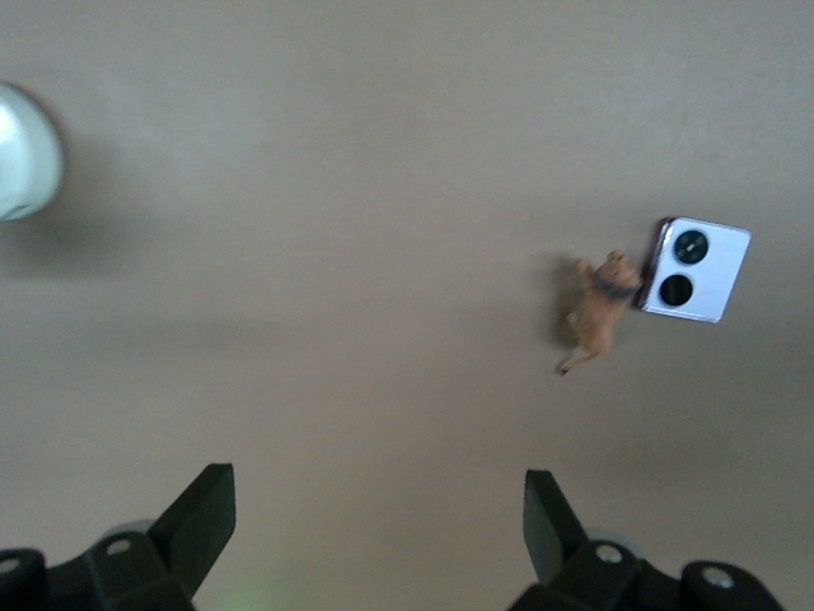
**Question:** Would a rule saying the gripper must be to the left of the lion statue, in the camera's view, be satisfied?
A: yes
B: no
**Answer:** A

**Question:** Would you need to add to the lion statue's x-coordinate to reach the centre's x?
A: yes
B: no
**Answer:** B

